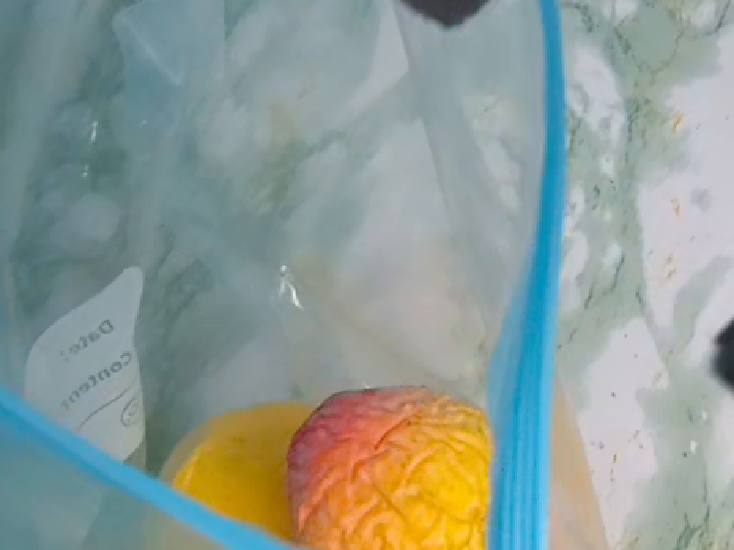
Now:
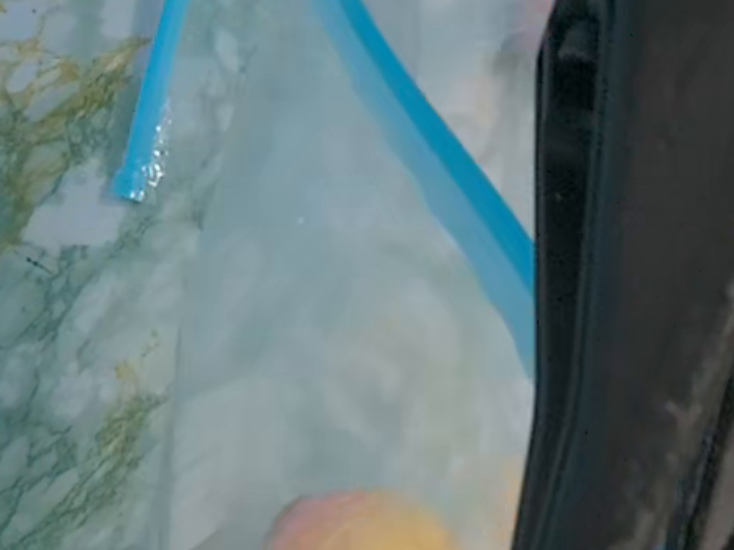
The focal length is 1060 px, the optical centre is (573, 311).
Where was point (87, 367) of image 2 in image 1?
[242, 105]
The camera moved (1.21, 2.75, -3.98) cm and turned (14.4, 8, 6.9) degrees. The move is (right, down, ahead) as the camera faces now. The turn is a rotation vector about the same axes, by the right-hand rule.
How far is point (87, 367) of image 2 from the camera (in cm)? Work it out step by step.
Match in image 1: (242, 105)
Lens distortion: small, but non-square pixels can throw off triangulation
Depth ≈ 47.6 cm
